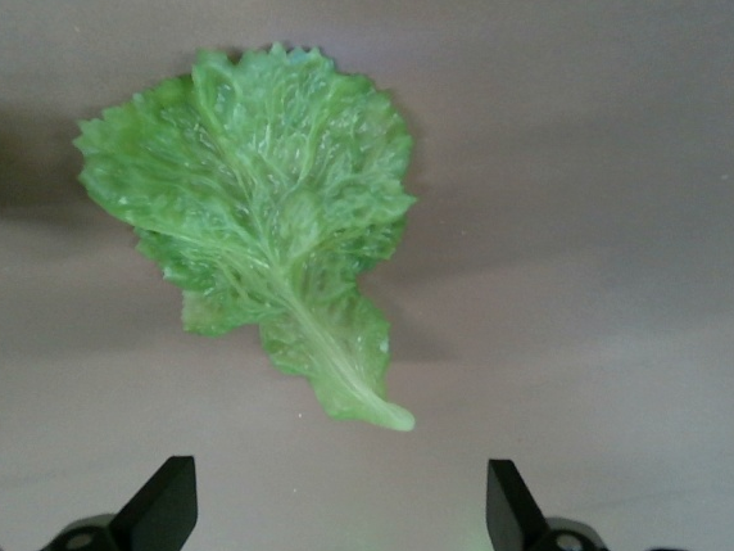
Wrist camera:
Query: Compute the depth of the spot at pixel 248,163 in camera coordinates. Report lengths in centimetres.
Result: The spot at pixel 248,163 sits about 17.8 cm away.
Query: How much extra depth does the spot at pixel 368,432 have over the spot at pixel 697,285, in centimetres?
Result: Depth difference is 5.1 cm.
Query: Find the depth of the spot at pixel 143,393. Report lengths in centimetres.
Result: Approximately 26.6 cm.
